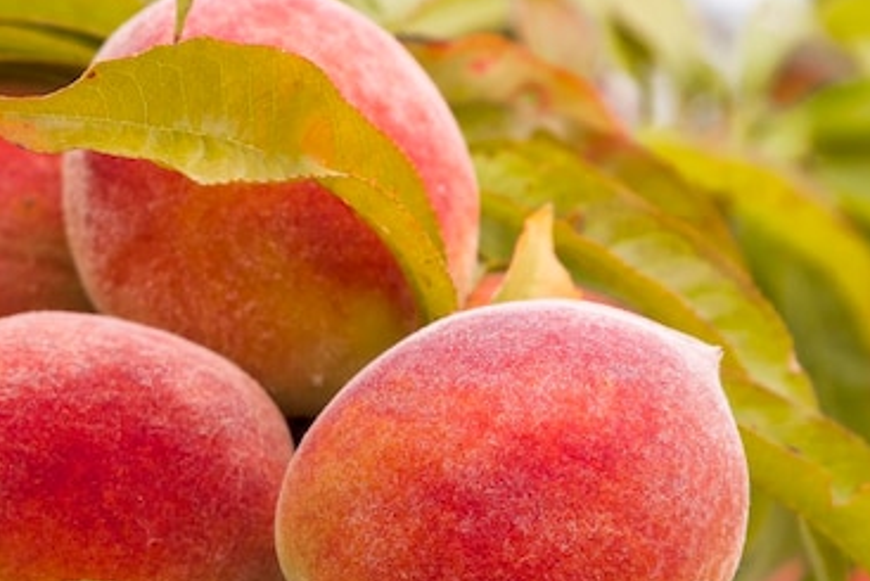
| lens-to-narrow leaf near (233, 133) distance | 18.1 inches. |
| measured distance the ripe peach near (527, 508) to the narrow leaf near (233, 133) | 3.0 inches. |
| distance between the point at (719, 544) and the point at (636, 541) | 0.8 inches. |
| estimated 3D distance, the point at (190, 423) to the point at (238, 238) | 1.4 inches. |
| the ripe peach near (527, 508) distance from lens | 17.2 inches. |
